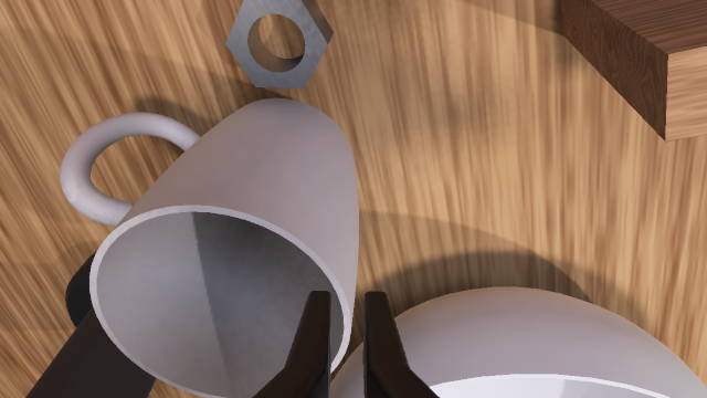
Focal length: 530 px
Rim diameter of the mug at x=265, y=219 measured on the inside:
3 inches
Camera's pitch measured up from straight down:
32°
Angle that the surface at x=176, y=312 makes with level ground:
89°
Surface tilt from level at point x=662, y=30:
90°
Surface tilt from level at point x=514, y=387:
0°
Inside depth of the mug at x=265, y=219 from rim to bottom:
4 inches
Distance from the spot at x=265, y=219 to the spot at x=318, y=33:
4 inches
